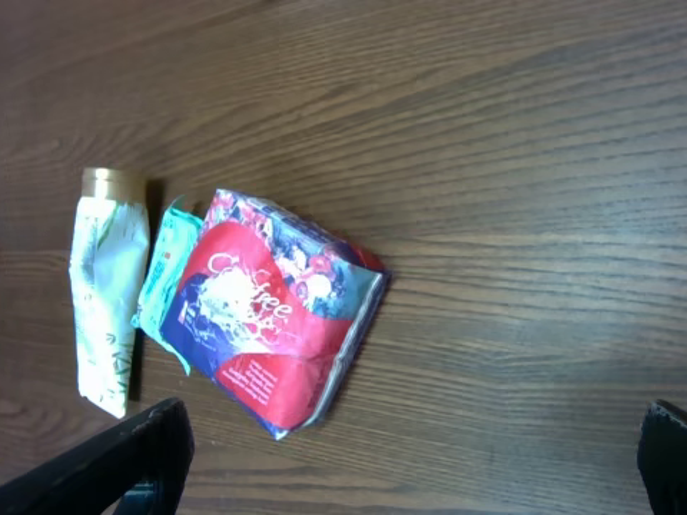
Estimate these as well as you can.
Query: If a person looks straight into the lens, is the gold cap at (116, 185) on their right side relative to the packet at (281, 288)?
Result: yes
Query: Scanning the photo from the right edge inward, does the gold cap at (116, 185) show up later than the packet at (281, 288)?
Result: yes
